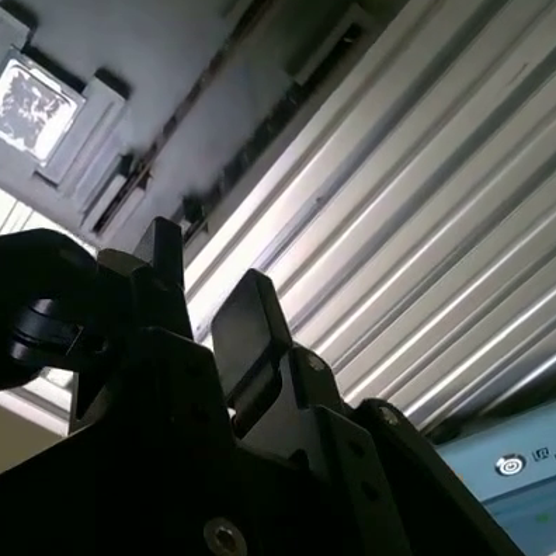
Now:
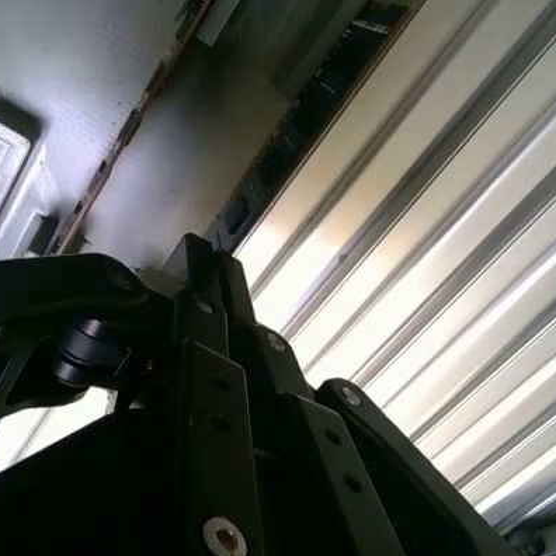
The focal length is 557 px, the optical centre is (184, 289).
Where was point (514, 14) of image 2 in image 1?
[446, 40]
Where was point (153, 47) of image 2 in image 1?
[214, 42]
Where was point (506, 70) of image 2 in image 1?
[440, 76]
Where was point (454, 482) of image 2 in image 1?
[398, 384]
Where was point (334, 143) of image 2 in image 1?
[325, 118]
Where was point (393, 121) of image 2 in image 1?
[365, 105]
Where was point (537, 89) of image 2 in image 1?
[460, 90]
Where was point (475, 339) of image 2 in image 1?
[416, 268]
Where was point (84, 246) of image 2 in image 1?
[148, 180]
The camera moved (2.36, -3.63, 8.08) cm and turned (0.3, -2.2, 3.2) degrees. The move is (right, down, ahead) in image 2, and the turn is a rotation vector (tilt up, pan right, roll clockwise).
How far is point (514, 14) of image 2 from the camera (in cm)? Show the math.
Match in image 1: (446, 40)
Lens distortion: small
Without the rotation = (446, 40) rotated by (-0.3, 2.2, -3.2) degrees = (457, 24)
Disparity in x = 457 - 514 = -57 px
Pixels from centre = 457 - 184 = 273 px
Depth = (focal length * move right - pixels from centre * move ahead) / disparity = (557 * 2.36 - 273 * 8.08) / (-57) = (1314.52 - 2205.84) / (-57) = -891.32 / (-57) = 15.6 cm
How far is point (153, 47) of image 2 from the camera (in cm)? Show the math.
Match in image 1: (214, 42)
Lens distortion: small
Without the rotation = (214, 42) rotated by (-0.3, 2.2, -3.2) degrees = (222, 43)
Disparity in x = 222 - 153 = 69 px
Pixels from centre = 222 - 184 = 38 px
Depth = (focal length * move right - pixels from centre * move ahead) / disparity = (557 * 2.36 - 38 * 8.08) / 69 = (1314.52 - 307.04) / 69 = 1007.48 / 69 = 14.6 cm
